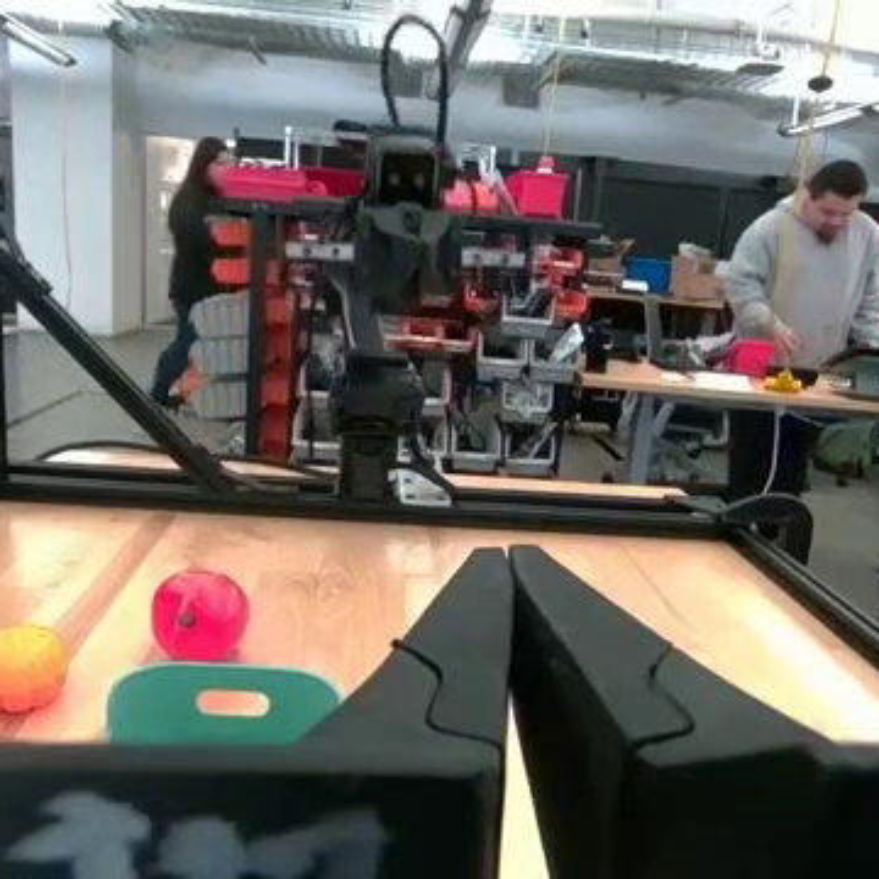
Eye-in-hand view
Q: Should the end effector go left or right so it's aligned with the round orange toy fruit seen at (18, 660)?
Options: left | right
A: left
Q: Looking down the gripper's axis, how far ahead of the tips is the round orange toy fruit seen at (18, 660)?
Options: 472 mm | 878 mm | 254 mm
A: 254 mm
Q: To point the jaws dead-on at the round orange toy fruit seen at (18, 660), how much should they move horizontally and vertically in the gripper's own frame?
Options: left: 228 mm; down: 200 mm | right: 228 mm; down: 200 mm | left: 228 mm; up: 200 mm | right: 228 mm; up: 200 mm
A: left: 228 mm; down: 200 mm
